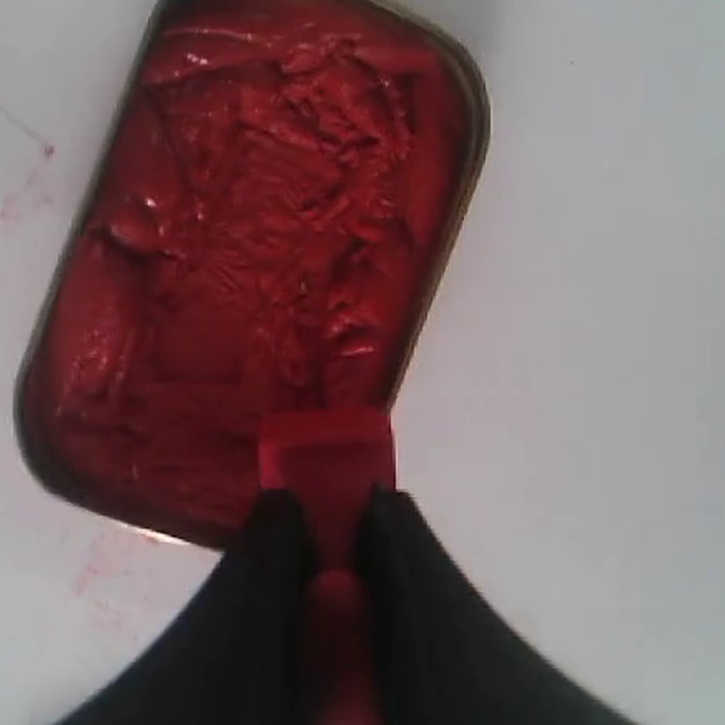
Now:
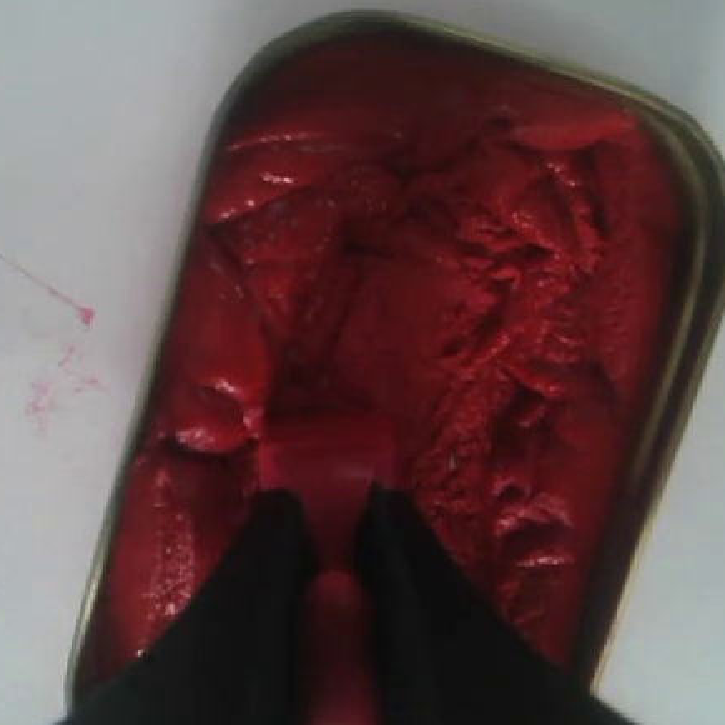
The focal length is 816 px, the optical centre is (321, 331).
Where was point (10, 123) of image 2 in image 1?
[15, 5]
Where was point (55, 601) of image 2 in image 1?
[0, 368]
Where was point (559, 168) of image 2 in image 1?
[387, 83]
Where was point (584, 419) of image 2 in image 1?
[389, 251]
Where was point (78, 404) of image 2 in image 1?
[37, 221]
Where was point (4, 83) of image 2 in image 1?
out of view
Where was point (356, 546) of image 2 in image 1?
on the gripper
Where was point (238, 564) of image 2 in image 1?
on the gripper
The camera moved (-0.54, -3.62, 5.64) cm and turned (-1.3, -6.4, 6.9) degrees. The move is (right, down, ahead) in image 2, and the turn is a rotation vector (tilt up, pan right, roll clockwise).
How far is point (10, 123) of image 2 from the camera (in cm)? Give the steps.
Same point in image 1: (15, 5)
Lens distortion: small
With the camera's turn undone = (15, 5) rotated by (1.3, 6.4, -6.9) degrees = (76, 29)
Shift in y = 29 - 123 = -94 px
Pixels from centre = 29 - 331 = -302 px
Depth = (focal length · move down - pixels from centre · move ahead) / shift = (816 · (-3.62) - (-302) · 5.64) / (-94) = (-2953.92 - (-1703.28)) / (-94) = -1250.64 / (-94) = 13.3 cm
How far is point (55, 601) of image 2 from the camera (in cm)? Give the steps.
Same point in image 1: (0, 368)
Lens distortion: small
With the camera's turn undone = (0, 368) rotated by (1.3, 6.4, -6.9) degrees = (107, 380)
Shift in y = 380 - 601 = -221 px
Pixels from centre = 380 - 331 = 49 px
Depth = (focal length · move down - pixels from centre · move ahead) / shift = (816 · (-3.62) - 49 · 5.64) / (-221) = (-2953.92 - 276.36) / (-221) = -3230.28 / (-221) = 14.6 cm
